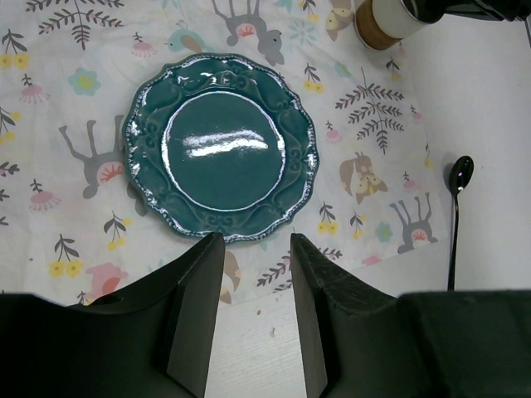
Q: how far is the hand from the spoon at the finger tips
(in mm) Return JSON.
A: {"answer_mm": 407}
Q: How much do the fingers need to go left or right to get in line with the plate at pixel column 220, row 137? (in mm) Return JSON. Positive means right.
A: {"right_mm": -45}
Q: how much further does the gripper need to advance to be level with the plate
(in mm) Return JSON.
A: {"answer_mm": 194}
